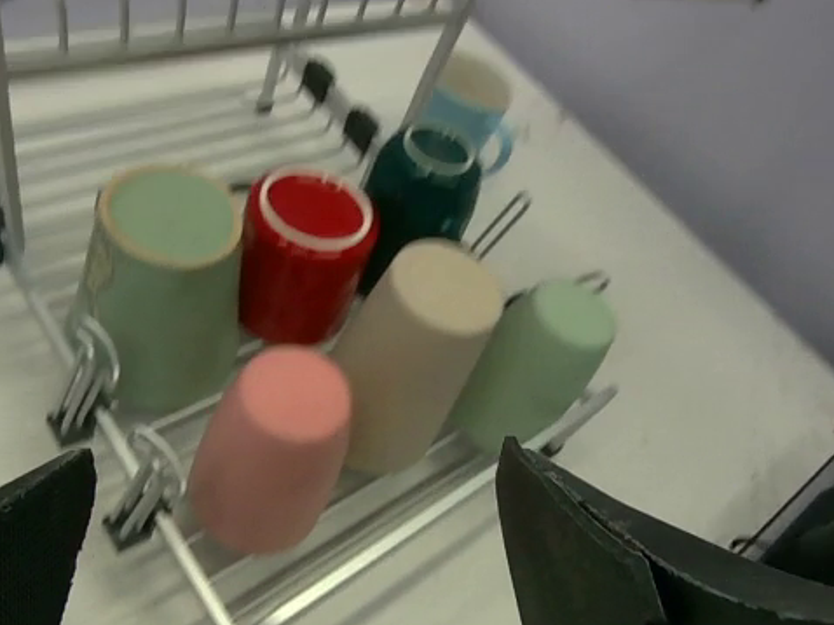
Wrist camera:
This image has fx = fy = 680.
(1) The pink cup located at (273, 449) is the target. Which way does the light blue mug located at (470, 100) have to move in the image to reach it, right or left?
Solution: Left.
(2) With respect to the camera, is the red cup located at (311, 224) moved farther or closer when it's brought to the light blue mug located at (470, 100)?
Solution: Farther.
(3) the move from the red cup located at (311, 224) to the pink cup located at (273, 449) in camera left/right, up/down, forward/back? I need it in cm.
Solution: Left 1.4 cm, down 12.2 cm, back 10.2 cm.
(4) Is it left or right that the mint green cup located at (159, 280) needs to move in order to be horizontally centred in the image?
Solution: Right.
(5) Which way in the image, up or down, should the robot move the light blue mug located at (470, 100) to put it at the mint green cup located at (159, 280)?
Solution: Down.
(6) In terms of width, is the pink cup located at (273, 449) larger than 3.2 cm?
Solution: Yes.
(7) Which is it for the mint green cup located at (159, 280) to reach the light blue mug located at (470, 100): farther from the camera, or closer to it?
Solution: Farther.
